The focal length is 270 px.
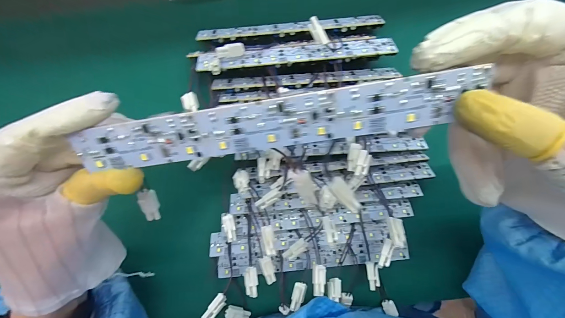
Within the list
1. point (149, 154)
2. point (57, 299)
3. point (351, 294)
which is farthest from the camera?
point (351, 294)

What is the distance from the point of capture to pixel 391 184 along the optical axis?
28.2 cm

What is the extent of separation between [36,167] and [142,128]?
6.3 centimetres

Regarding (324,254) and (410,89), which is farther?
(324,254)

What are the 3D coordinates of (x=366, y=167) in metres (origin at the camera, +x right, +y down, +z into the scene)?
(0.074, 0.007, 0.238)

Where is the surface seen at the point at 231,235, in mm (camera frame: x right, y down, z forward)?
(-48, 73, 260)

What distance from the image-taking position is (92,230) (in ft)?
0.51

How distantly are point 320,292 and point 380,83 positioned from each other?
19.5 centimetres

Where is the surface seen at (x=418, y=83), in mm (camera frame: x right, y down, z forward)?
(58, -32, 116)

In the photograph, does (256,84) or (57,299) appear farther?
(256,84)

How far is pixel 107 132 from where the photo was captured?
129 mm

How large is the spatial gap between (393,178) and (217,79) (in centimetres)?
20.9

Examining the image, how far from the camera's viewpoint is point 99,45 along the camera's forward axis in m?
0.63

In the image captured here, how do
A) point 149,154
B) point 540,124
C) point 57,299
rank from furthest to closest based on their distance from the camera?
1. point 57,299
2. point 149,154
3. point 540,124

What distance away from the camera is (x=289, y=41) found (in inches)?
11.54

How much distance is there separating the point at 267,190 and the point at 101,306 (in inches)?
6.75

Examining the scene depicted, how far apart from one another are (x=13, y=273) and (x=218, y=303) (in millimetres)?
154

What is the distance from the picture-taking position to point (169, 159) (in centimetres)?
13.7

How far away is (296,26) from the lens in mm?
287

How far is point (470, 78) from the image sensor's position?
0.378 ft

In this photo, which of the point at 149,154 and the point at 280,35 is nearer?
the point at 149,154

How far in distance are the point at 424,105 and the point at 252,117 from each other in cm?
7.7

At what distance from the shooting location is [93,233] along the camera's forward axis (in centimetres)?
15.8
